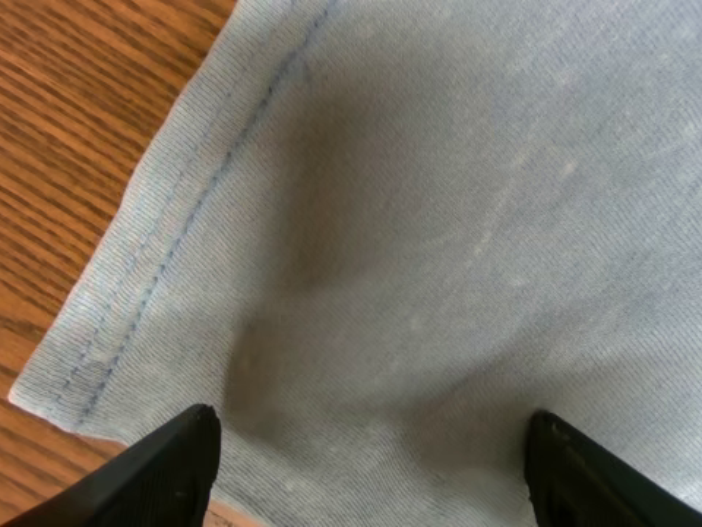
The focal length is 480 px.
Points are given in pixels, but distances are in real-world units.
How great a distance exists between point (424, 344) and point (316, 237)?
3.1 centimetres

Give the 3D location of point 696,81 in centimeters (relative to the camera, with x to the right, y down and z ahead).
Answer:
(6.0, -3.2, 7.9)

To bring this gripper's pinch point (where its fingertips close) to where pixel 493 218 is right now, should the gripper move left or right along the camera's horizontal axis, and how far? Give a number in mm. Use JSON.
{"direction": "right", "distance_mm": 23}

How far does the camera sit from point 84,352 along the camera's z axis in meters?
0.11

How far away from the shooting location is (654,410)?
3.55 inches

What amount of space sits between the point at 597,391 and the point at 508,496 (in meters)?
0.03

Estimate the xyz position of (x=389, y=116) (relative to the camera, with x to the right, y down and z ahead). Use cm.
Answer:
(0.7, -2.8, 8.9)

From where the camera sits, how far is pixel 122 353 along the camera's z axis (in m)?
0.11

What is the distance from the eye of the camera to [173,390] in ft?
0.35

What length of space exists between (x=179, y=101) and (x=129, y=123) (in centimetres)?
1.2

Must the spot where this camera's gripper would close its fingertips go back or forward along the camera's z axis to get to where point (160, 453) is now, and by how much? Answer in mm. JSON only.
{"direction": "back", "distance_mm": 21}

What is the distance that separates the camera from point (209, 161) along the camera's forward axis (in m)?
0.10

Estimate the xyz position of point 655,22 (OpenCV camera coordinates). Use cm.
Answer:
(5.2, -4.1, 7.8)

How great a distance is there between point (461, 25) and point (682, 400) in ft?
0.27

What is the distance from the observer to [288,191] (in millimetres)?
95

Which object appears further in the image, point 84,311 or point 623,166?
point 84,311

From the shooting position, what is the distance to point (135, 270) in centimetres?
10.4

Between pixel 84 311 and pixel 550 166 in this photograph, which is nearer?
pixel 550 166

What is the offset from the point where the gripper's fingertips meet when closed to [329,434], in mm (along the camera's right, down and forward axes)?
(-9, 3, 8)

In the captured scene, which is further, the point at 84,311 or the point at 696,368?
the point at 84,311

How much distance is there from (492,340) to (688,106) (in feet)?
0.18

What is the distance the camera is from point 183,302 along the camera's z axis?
0.340 ft

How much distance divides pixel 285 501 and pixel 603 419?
0.07 meters

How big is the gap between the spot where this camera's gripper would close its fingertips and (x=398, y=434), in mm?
8

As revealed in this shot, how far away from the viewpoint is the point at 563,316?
0.09m
